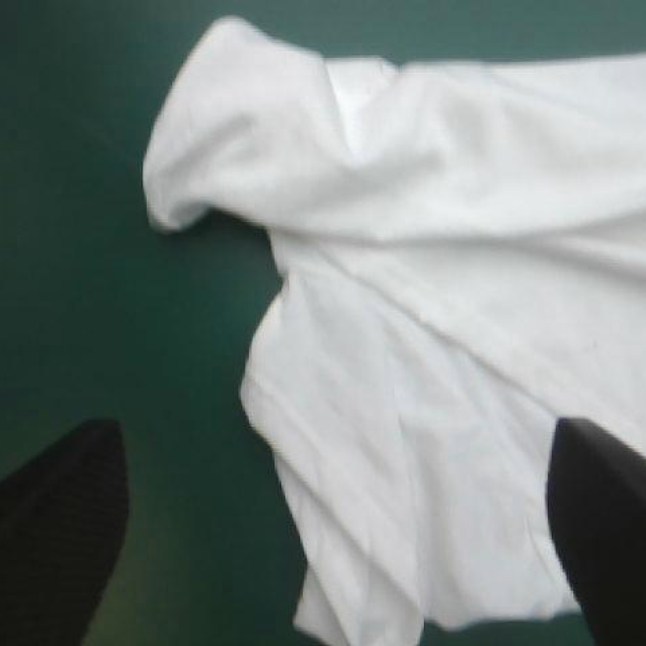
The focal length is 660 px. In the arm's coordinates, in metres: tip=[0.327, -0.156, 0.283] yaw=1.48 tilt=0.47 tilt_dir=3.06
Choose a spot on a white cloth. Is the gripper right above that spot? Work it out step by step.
White cloth: at (518, 245)
Going straight down, the gripper lands at: (343, 401)
Gap right in the picture: about 0.088 m
Gap up in the picture: about 0.073 m
Picture right, in the arm's axes = (cos(yaw), sin(yaw)) = (cos(1.48), sin(1.48)) = (0.091, 0.996)
Picture up, in the arm's axes = (-sin(yaw), cos(yaw)) = (-0.996, 0.091)
Move = gap right * picture right + gap up * picture up = 0.088 * (0.091, 0.996) + 0.073 * (-0.996, 0.091) = (-0.065, 0.094) m
New position = tip + move = (0.327, -0.156) + (-0.065, 0.094) = (0.262, -0.062) m
Length of the move = sqrt((-0.065)^2 + 0.094^2) = 0.114 m
Lined up (within 0.02 m)? 0.114 >= 0.02, so no
